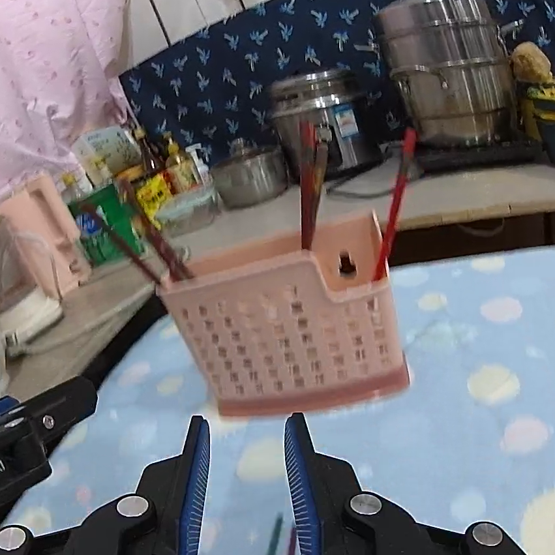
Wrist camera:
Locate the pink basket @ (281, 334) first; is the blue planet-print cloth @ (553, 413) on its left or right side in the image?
right
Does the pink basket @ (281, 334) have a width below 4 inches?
no
